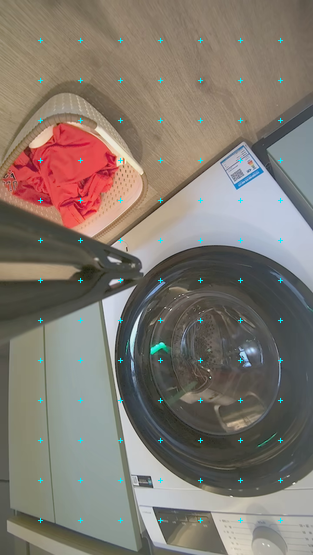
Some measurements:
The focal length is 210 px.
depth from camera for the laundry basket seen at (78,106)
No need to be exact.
34 cm.
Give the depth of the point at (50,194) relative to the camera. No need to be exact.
49 cm.
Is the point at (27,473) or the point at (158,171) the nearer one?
The point at (158,171).
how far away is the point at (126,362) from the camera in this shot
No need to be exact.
55 cm.
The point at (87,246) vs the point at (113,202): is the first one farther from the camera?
Nope.
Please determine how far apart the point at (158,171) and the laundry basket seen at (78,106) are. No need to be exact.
28 cm.
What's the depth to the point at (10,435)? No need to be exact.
97 cm.
